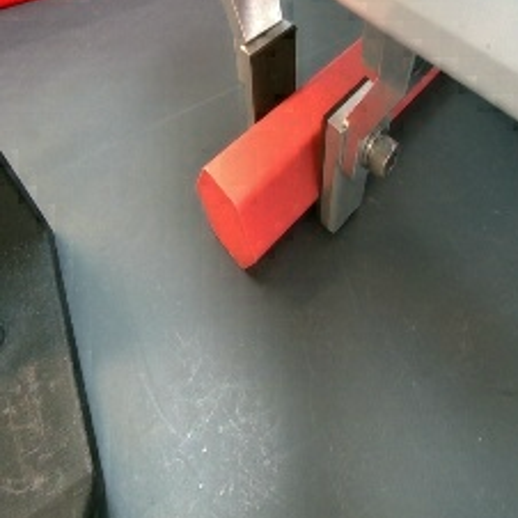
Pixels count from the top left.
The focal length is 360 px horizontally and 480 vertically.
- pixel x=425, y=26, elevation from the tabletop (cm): 8
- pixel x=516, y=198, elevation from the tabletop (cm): 0
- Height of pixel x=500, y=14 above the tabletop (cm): 8
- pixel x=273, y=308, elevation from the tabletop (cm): 0
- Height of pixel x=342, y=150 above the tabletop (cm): 3
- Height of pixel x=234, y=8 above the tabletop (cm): 5
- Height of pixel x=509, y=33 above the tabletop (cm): 8
